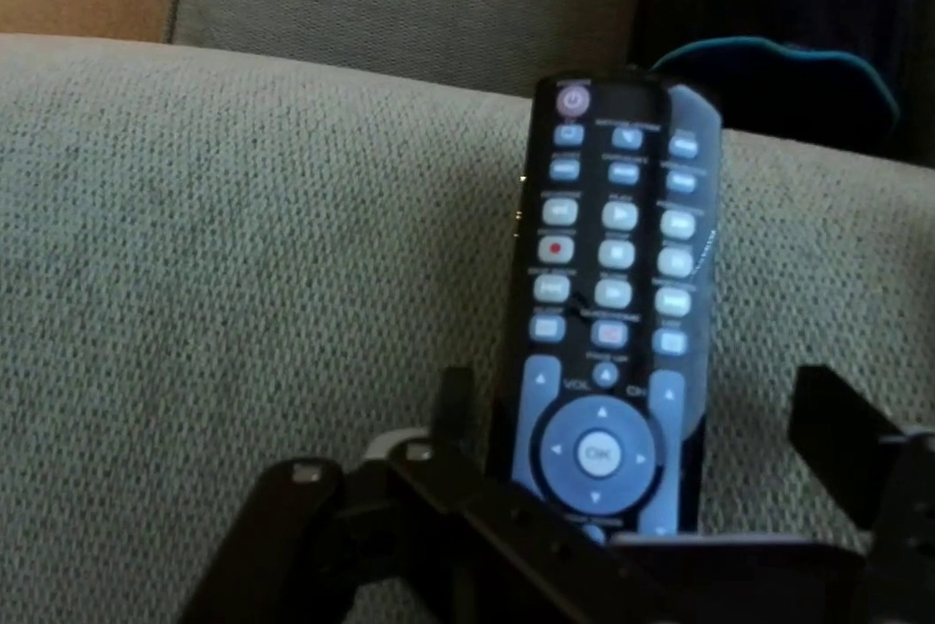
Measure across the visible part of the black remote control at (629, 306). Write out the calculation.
True size ≈ 4.8 cm
Edges: (510, 298), (713, 313)
Apparent size = √((713 − 510)² + (313 − 298)²) = 204 px
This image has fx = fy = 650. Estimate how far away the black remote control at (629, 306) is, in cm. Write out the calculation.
Depth = focal length × true size / apparent size = 650 × 4.8 / 204 = 15.3 cm
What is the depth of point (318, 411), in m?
0.173
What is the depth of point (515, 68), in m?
0.484
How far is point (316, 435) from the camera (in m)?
0.171
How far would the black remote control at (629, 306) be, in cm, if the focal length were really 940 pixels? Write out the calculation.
Depth = focal length × true size / apparent size = 940 × 4.8 / 204 = 22.1 cm
